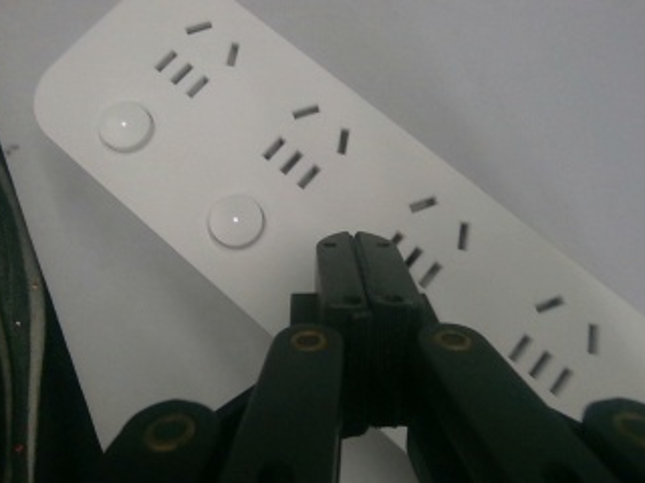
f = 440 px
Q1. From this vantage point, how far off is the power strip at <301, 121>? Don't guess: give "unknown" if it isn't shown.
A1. 125 millimetres

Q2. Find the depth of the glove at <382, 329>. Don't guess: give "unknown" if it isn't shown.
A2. unknown

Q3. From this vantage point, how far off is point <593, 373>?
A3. 114 millimetres

